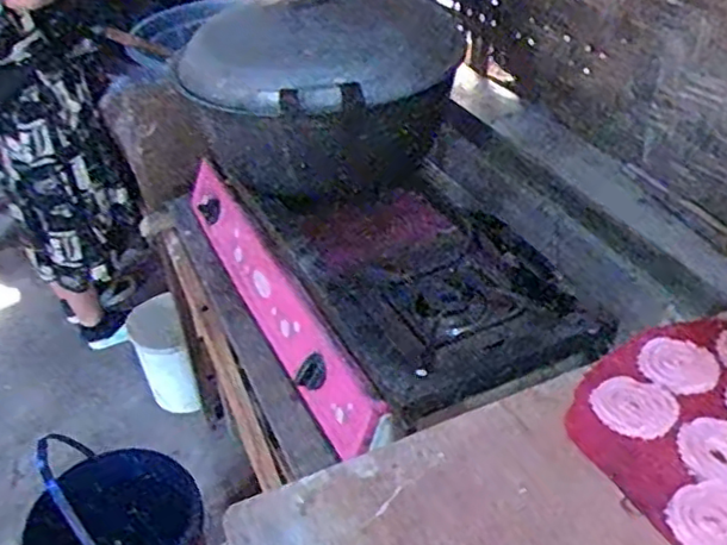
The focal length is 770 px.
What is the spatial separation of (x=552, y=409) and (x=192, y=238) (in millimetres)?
839

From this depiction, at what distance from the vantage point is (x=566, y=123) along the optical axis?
1.387m

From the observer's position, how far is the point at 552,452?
71.0 centimetres

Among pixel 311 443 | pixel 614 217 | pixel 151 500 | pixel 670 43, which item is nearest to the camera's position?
pixel 311 443

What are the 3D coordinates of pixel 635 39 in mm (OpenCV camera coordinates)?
(436, -373, 1230)

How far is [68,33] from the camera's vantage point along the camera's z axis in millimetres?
1350

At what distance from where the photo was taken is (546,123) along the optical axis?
55.95 inches

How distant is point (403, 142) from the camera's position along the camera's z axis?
1.242 metres

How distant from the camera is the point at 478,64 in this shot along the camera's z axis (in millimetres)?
1626

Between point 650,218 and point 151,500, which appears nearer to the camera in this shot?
point 650,218

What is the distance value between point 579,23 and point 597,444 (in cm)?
86.7

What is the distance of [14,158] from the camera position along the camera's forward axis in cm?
152.1

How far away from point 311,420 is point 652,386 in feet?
1.458

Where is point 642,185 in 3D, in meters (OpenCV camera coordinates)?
(0.449, -0.141, 1.236)

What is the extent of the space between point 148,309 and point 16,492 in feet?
1.646

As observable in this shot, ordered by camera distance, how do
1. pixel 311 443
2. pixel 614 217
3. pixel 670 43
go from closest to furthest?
pixel 311 443
pixel 670 43
pixel 614 217

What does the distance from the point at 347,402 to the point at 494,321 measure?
0.717 feet

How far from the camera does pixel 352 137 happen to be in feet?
3.826

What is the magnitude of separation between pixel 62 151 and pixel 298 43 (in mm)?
701

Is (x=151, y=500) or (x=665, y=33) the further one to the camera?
(x=151, y=500)

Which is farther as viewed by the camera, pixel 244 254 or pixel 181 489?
pixel 181 489

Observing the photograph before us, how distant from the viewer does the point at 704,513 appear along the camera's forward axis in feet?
2.143

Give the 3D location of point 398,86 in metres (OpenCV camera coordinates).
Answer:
(0.050, -0.264, 1.089)
